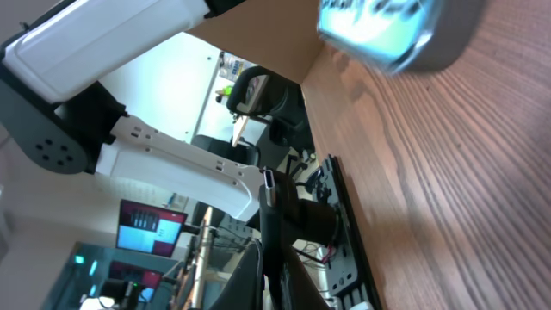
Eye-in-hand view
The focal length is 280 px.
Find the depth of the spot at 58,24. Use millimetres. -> Roughly 216 mm.
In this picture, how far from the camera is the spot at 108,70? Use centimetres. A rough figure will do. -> Roughly 24 cm.
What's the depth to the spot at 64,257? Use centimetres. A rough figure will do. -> Roughly 321 cm.
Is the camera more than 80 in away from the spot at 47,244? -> Yes.
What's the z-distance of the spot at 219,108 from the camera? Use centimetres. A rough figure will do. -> Roughly 243 cm.
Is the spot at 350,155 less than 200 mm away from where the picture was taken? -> No.
